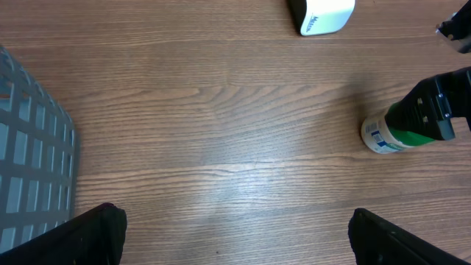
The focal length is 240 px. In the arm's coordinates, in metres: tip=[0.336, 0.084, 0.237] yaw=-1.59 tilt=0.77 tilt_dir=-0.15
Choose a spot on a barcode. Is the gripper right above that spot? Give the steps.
Barcode: at (372, 127)
Spot straight below the gripper: (212, 210)
Error right in the image ~ 0.234 m
Error up in the image ~ 0.121 m
Image right, in the arm's axes = (cos(yaw), sin(yaw)) = (cos(-1.59), sin(-1.59)) = (-0.019, -1.000)
Image up, in the arm's axes = (-sin(yaw), cos(yaw)) = (1.000, -0.019)
Move = error right * image right + error up * image up = 0.234 * (-0.019, -1.000) + 0.121 * (1.000, -0.019) = (0.117, -0.236) m
Target = tip + move = (0.336, 0.084) + (0.117, -0.236) = (0.453, -0.152) m
Distance to move = sqrt(0.117**2 + (-0.236)**2) = 0.263 m
Lined up (within 0.02 m)? 0.263 >= 0.02, so no
